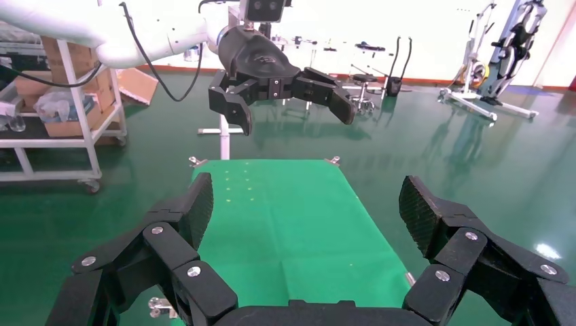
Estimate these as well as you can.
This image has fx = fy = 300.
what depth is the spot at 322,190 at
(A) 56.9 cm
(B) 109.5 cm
(B) 109.5 cm
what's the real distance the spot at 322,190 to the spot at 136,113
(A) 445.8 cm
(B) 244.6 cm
(B) 244.6 cm
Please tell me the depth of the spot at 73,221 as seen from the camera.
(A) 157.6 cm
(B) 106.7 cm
(A) 157.6 cm
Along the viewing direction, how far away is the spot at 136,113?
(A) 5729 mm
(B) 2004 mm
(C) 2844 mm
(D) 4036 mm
(C) 2844 mm
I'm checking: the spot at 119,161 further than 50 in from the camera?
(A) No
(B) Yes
(B) Yes
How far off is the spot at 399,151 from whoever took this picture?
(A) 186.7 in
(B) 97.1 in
(B) 97.1 in
